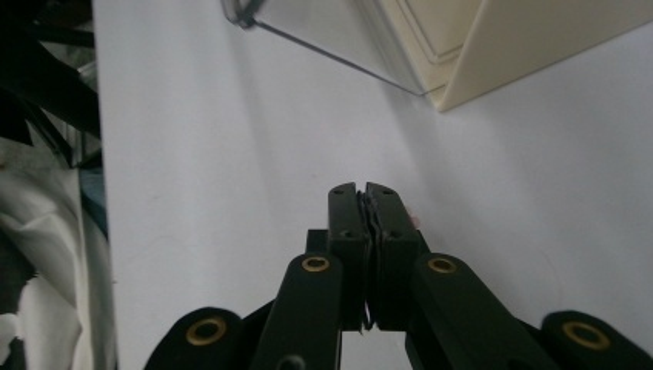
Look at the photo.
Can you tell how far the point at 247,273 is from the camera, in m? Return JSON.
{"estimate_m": 0.15}
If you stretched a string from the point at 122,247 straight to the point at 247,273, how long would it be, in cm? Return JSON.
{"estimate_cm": 7}
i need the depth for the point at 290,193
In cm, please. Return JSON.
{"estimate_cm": 15}
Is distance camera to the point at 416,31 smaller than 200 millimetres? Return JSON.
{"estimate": true}
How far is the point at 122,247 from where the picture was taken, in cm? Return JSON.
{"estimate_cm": 17}
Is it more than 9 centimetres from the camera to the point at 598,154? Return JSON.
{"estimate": true}
